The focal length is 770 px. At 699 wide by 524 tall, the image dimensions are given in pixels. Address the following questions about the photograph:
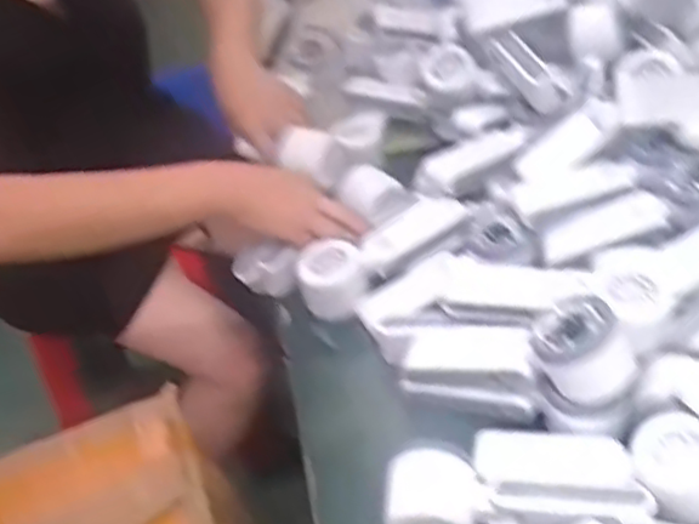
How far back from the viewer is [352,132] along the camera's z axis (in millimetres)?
845

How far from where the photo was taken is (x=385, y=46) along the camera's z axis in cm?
86.6

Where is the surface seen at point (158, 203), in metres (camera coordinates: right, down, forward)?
(-0.161, -0.050, 0.659)

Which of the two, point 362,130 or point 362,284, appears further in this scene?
point 362,130

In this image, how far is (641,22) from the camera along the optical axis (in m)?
0.72

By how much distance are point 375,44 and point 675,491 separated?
58.0 centimetres

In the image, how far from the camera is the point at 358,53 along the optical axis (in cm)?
89.1

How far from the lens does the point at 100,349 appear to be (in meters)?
1.54

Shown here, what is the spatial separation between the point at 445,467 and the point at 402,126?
1.477 feet

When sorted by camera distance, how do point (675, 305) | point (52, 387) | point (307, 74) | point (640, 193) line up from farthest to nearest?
point (52, 387) → point (307, 74) → point (640, 193) → point (675, 305)

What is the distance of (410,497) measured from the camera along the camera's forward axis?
0.50m

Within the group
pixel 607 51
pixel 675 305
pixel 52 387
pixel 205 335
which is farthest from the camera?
pixel 52 387

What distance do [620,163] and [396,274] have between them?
0.21 metres

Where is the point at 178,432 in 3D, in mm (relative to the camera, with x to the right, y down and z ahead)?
(-185, 185, 852)

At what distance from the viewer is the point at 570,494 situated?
0.49m

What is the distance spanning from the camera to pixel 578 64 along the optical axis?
735 millimetres

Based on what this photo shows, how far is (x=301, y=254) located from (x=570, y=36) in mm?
331

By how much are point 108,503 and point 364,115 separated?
1.724ft

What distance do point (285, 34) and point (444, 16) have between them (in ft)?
0.93

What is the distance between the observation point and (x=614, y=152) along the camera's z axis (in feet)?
2.15

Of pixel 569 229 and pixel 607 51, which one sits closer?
pixel 569 229

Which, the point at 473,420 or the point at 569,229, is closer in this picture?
the point at 473,420

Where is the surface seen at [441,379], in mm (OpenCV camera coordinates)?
(69, 87, 577)
